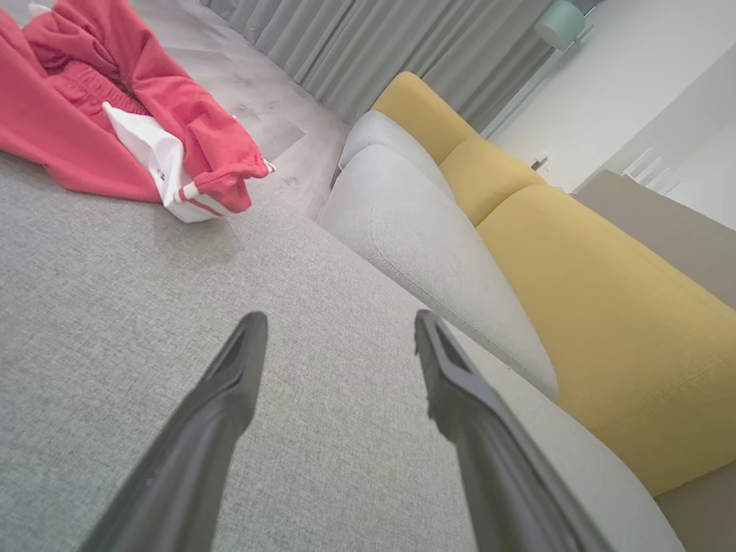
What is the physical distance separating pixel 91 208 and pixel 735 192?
200.5 centimetres

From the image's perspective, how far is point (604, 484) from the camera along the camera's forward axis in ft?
1.465

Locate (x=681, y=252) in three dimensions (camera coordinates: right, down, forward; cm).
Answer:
(98.7, -7.3, 122.6)

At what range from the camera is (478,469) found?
6.8cm

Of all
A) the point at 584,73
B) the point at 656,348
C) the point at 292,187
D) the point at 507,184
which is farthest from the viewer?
the point at 584,73

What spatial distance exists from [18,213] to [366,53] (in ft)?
12.068

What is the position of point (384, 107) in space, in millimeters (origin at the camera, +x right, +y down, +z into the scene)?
(114, -1198, 2727)

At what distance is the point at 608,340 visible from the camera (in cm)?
84.7

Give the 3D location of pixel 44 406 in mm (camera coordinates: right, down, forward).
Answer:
(-127, 51, 132)

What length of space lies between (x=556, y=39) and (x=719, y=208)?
2027 millimetres

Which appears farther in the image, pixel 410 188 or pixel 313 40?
pixel 313 40

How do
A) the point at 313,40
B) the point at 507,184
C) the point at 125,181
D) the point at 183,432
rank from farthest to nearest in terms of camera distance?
the point at 313,40
the point at 507,184
the point at 125,181
the point at 183,432

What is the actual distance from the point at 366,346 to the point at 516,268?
1.105m

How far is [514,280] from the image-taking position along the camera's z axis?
1253 millimetres

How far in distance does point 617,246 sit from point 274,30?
335.0 centimetres

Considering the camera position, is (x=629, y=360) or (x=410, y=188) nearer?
(x=629, y=360)

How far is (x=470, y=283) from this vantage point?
77.3cm

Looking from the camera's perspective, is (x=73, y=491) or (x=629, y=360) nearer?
(x=73, y=491)

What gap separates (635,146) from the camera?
1.745 meters

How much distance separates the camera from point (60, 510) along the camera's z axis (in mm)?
116

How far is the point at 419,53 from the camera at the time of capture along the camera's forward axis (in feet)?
10.912

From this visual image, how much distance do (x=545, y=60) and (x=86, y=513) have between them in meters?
4.071

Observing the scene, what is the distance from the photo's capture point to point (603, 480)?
45.5 centimetres
